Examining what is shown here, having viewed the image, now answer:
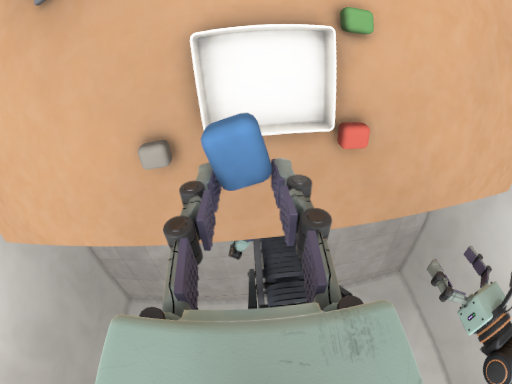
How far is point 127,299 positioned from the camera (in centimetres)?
195.3

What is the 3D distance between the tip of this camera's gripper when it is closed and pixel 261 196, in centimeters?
21.1

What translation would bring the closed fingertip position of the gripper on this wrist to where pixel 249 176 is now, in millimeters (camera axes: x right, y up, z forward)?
(3, 7, -11)

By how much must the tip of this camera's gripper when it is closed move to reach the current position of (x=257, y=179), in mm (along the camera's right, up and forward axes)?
(7, 5, -9)

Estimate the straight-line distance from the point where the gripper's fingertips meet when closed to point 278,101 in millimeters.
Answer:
173

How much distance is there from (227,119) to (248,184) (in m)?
0.040

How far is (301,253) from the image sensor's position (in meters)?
0.104

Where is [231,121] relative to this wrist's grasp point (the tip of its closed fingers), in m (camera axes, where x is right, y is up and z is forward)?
(-0.007, 0.036, -0.024)

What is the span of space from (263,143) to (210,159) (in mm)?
31

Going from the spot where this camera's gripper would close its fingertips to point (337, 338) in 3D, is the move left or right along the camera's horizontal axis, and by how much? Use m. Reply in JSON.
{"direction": "right", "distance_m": 0.025}

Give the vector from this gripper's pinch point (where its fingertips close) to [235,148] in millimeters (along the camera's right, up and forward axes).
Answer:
(-5, 21, -22)

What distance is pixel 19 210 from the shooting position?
331mm

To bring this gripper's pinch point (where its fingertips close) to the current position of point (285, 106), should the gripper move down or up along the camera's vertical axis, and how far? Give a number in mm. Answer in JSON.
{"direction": "up", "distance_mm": 108}

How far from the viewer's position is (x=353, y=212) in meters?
0.385

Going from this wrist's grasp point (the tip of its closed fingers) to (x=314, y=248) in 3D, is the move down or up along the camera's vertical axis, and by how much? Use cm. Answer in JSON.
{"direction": "down", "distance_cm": 2.4}

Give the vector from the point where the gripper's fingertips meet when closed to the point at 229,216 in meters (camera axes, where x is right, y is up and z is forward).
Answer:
(-0.038, -0.044, 0.229)

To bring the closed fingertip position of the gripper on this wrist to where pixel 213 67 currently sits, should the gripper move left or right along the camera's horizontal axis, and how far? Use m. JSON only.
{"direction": "left", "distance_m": 0.045}

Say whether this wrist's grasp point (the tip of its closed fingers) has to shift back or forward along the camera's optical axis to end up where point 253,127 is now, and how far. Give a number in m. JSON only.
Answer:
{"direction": "back", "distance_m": 0.025}

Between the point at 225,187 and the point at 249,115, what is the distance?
0.045 m

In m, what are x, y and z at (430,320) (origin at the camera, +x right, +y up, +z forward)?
(1.647, -1.213, 1.373)
